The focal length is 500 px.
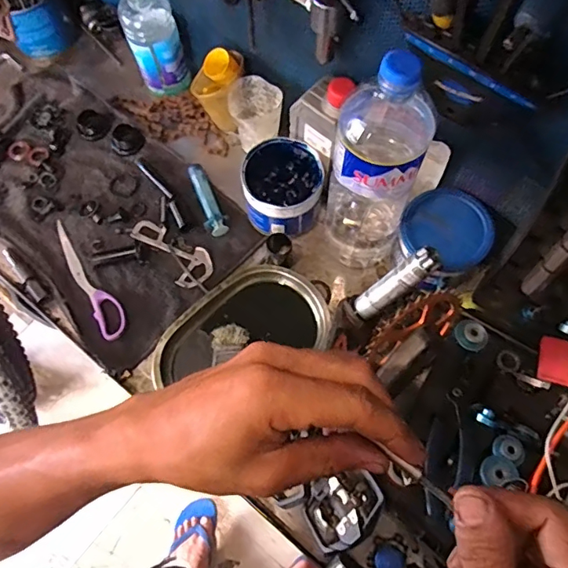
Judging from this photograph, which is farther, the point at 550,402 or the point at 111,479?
the point at 550,402

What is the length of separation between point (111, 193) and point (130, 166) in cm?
5.2

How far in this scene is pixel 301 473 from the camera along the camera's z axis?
0.824 ft

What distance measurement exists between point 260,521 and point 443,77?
1.20 meters

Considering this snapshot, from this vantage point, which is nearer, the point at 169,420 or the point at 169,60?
the point at 169,420

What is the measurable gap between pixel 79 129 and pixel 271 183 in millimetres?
312

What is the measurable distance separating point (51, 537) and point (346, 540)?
1051mm

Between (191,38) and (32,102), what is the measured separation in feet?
0.89

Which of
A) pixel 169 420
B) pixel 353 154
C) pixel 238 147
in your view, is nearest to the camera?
pixel 169 420

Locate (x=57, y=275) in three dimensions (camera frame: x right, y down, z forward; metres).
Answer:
(-0.291, -0.011, 0.637)

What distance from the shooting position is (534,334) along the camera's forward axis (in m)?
0.57

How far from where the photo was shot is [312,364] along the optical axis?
25.1 centimetres

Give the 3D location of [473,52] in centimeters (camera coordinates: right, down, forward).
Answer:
(14.9, -18.2, 39.0)

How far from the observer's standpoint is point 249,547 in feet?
4.21

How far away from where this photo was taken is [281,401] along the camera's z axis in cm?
22.7

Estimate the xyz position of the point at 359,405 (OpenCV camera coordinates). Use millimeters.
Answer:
(36, 57, 235)

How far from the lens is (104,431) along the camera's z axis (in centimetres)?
27.6

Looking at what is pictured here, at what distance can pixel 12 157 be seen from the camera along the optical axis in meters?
0.73

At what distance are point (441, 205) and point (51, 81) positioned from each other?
63.1 cm

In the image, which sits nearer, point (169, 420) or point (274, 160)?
point (169, 420)

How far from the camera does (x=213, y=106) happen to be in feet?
2.28

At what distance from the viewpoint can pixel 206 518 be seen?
4.194ft

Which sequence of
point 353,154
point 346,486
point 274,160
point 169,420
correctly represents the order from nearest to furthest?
1. point 169,420
2. point 353,154
3. point 346,486
4. point 274,160
